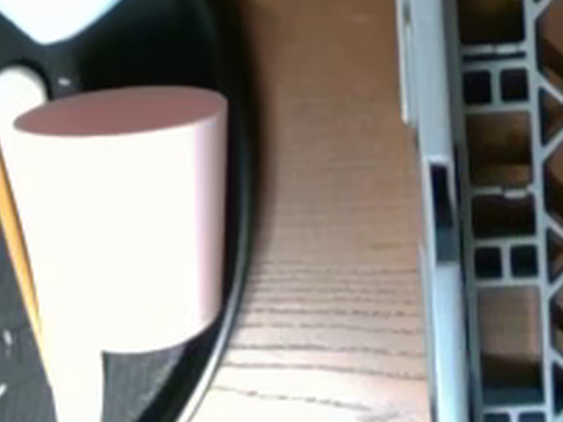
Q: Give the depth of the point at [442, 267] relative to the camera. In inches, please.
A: 10.2
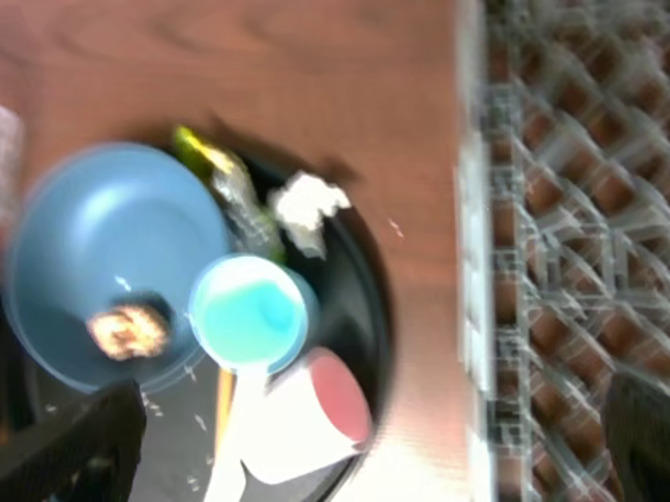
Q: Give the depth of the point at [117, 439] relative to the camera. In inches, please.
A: 3.3
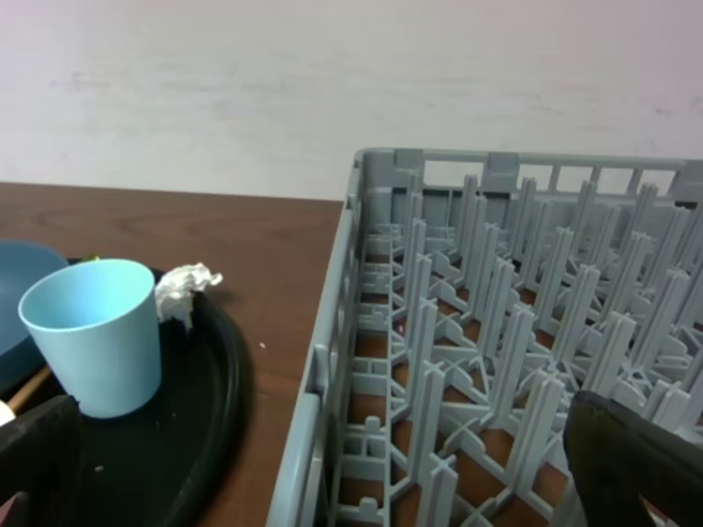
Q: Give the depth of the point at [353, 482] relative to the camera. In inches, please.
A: 10.4
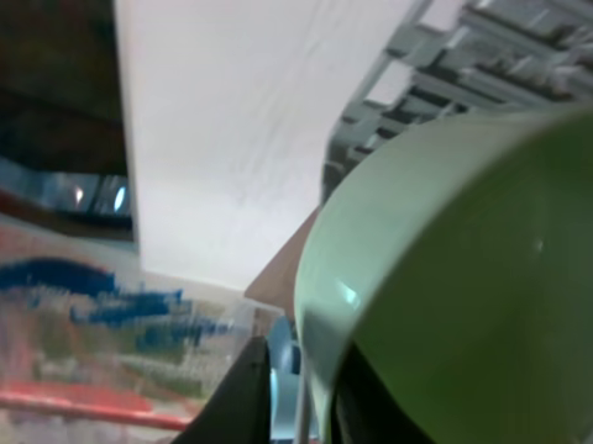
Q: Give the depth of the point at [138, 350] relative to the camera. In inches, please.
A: 48.2
